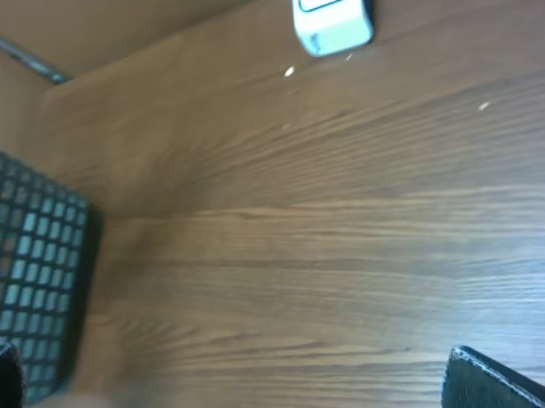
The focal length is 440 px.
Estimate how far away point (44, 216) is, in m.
0.67
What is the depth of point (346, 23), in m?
0.53
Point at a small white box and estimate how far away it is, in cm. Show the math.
Position in the image: (334, 30)
Endpoints: (295, 15), (366, 8)
Apparent size = sqrt((366 - 295)**2 + (15 - 8)**2) = 71 px
Real size ~ 9.2 cm
Distance from the camera = focal length * real size / apparent size = 440 * 9.2 / 71 = 57.0 cm
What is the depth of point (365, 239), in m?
0.48
